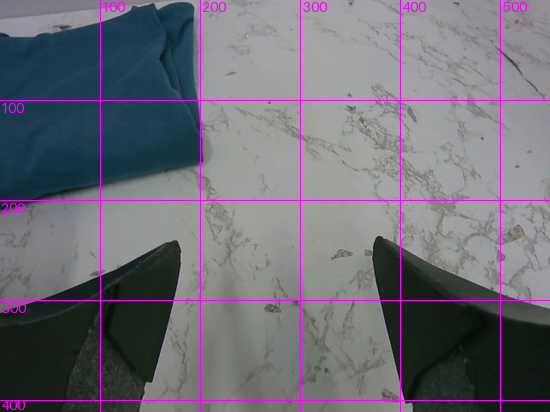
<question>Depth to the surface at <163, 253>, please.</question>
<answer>around 12.6 centimetres</answer>
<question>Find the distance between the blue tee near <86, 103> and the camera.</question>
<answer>around 28.4 centimetres</answer>
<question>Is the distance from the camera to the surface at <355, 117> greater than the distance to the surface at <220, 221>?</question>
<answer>yep</answer>
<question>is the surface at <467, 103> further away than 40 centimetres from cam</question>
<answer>nope</answer>
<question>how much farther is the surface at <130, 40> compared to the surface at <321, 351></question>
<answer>around 13.9 centimetres</answer>
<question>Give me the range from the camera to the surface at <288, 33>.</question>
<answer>around 39.3 centimetres</answer>
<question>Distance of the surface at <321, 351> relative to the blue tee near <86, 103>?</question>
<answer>around 27.1 centimetres</answer>
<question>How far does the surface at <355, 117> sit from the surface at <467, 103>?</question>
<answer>around 11.1 centimetres</answer>
